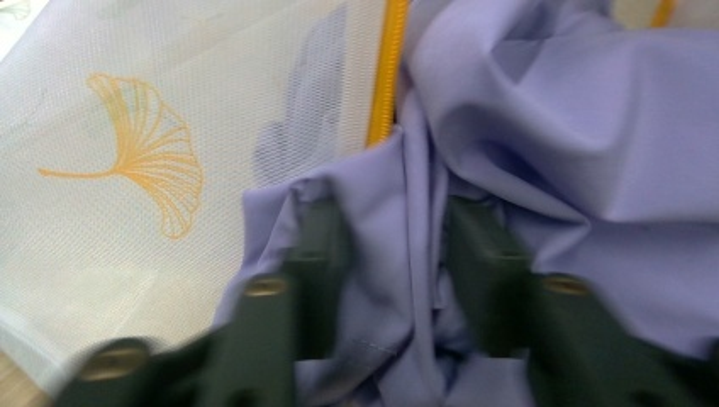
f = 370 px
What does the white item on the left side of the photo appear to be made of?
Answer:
It appears to be made of a fine mesh fabric.
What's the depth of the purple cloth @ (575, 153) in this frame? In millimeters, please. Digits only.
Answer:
84
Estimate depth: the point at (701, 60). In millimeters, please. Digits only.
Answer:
87
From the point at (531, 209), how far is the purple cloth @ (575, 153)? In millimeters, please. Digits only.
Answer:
17
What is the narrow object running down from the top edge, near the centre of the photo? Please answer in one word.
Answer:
Zipper
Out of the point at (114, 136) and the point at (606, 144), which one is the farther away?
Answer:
point at (114, 136)
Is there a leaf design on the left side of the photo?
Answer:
Yes, a leaf design is visible on the left side.
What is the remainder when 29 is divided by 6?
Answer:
The remainder is 5.
